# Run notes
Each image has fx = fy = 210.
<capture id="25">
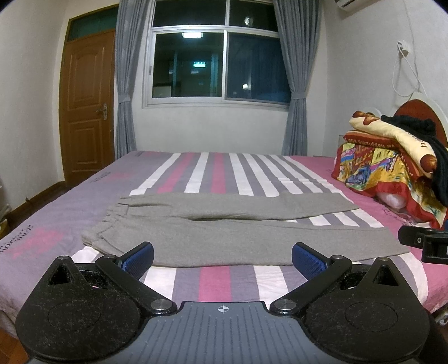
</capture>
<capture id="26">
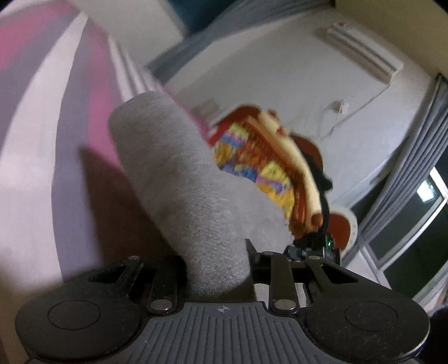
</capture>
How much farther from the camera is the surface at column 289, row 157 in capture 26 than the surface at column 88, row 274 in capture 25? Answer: 2.9 feet
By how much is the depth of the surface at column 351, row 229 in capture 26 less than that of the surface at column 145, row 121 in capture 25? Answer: 2.9 feet
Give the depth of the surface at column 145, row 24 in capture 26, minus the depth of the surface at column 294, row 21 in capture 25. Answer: -1.7 feet
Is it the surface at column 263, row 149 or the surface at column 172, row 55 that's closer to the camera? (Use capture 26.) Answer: the surface at column 263, row 149
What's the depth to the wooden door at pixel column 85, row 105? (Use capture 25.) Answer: 6.1 feet
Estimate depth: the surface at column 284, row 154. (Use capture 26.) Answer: 3.2 feet
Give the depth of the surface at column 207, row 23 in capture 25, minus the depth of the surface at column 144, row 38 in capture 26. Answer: 1.6 feet
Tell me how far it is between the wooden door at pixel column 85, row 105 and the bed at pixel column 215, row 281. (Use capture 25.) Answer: 7.7 feet
